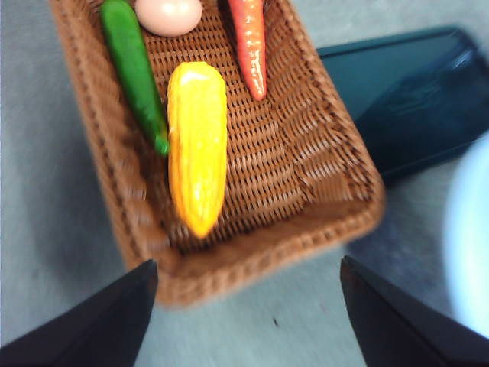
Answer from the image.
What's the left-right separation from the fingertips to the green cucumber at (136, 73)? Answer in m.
0.095 m left

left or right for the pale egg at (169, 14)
left

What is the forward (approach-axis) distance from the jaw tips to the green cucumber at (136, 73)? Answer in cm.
approximately 19.6 cm

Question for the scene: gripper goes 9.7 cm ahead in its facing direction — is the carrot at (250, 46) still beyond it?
yes

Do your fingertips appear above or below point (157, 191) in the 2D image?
below

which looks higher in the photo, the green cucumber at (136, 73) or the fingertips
the green cucumber at (136, 73)

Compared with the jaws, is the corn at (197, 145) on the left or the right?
left

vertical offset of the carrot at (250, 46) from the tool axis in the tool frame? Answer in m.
0.077 m up

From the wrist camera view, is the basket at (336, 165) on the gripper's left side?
no

